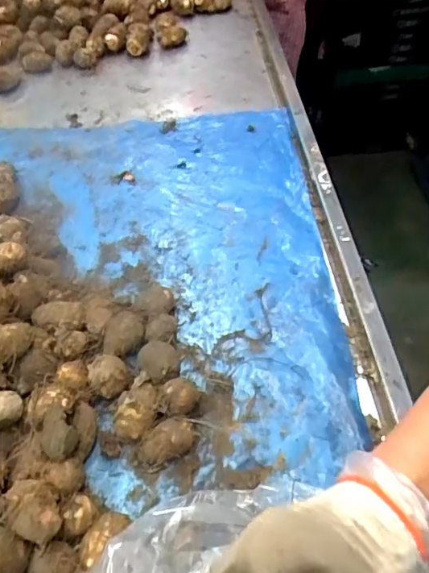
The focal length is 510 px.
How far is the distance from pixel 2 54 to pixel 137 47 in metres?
0.236

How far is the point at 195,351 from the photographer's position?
0.543 meters

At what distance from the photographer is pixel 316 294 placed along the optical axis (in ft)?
1.934

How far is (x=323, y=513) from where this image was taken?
0.279 metres

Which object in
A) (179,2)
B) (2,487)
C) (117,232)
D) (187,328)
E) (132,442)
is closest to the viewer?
(2,487)

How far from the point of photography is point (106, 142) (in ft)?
2.401

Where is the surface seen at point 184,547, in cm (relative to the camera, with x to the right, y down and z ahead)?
(-2.4, 20.6, 40.0)

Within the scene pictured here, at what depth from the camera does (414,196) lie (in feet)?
5.523

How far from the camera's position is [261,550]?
26.4 cm

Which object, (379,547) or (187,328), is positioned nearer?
(379,547)

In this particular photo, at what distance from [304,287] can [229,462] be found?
0.221 metres

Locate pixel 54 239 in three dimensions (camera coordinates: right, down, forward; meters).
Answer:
(-0.199, -0.058, 0.621)

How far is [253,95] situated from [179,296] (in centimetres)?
38.5

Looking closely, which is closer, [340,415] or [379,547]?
[379,547]

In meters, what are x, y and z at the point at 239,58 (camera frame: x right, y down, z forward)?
(0.041, -0.387, 0.881)

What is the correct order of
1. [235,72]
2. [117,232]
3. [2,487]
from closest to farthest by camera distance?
[2,487]
[117,232]
[235,72]

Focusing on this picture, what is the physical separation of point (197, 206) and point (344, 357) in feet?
0.890

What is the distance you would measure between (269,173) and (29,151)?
34.3 centimetres

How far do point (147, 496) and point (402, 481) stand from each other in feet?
0.797

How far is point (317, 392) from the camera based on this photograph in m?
0.515

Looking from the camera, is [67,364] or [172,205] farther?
[172,205]

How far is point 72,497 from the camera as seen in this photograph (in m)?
0.423

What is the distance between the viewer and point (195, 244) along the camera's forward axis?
637 mm
